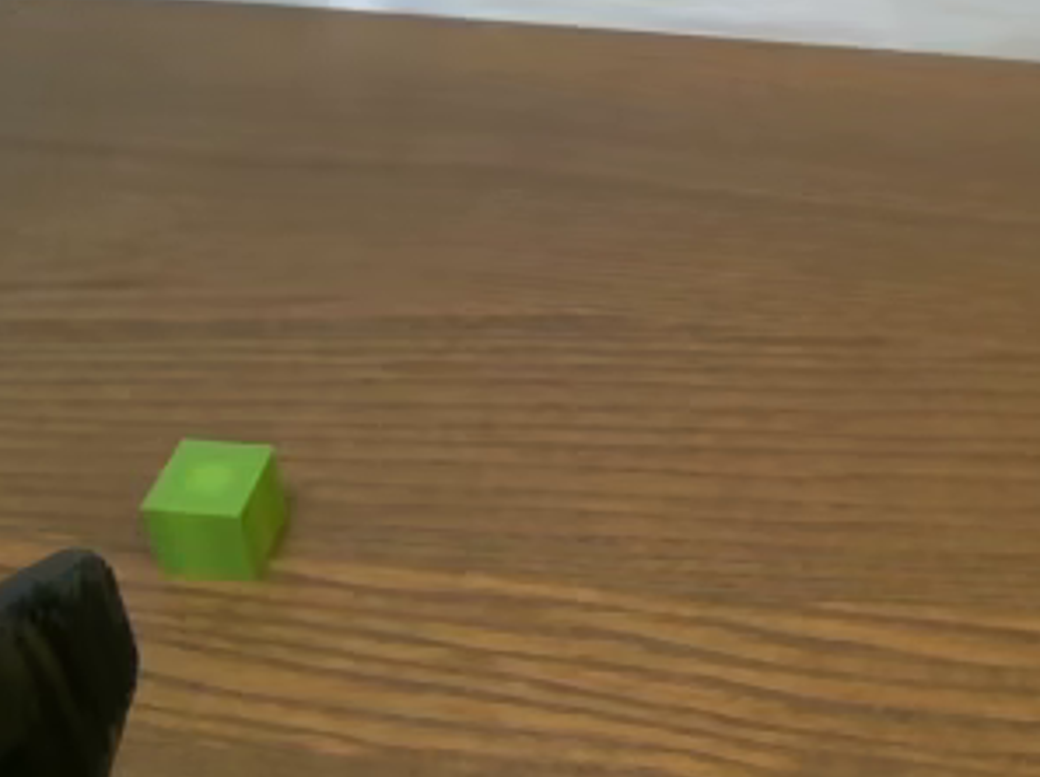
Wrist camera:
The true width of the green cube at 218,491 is 3.6 cm.
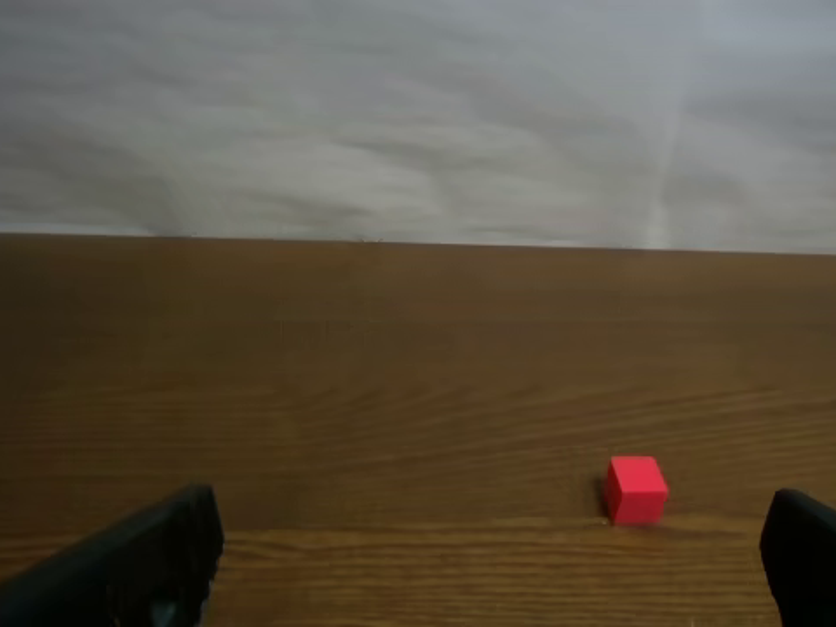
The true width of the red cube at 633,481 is 3.5 cm.
